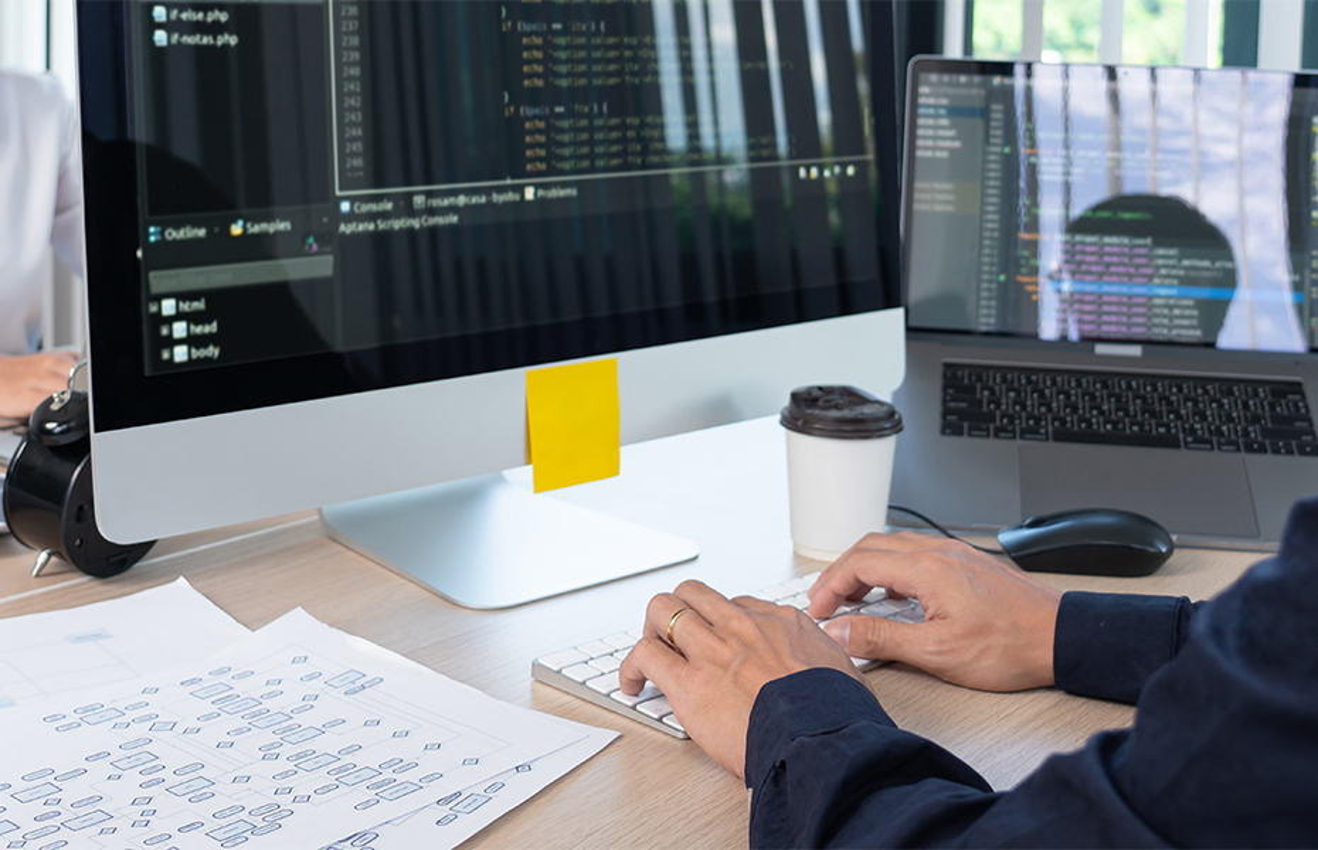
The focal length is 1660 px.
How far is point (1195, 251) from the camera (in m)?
1.278
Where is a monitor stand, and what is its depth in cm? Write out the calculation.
Pixel: (496, 541)
Edges: (326, 527), (695, 556)
Apparent size = sqrt((695 - 326)^2 + (556 - 527)^2) = 370 px
Physical size: about 23.3 cm
Distance = focal length * physical size / apparent size = 1660 * 23.3 / 370 = 104.5 cm
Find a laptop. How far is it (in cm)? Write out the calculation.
Pixel: (1111, 296)
Edges: (1090, 67), (1128, 509)
Apparent size = sqrt((1128 - 1090)^2 + (509 - 67)^2) = 444 px
Physical size: about 34.0 cm
Distance = focal length * physical size / apparent size = 1660 * 34.0 / 444 = 127.1 cm
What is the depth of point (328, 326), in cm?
92.4
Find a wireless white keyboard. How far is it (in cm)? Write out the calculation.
Pixel: (651, 703)
Edges: (534, 677), (914, 601)
Apparent size = sqrt((914 - 534)^2 + (677 - 601)^2) = 388 px
Physical size: about 20.2 cm
Distance = focal length * physical size / apparent size = 1660 * 20.2 / 388 = 86.4 cm
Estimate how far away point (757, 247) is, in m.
1.103
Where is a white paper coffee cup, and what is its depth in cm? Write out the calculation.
Pixel: (838, 466)
Edges: (831, 560), (843, 387)
Apparent size = sqrt((843 - 831)^2 + (560 - 387)^2) = 173 px
Physical size: about 10.8 cm
Distance = focal length * physical size / apparent size = 1660 * 10.8 / 173 = 103.6 cm
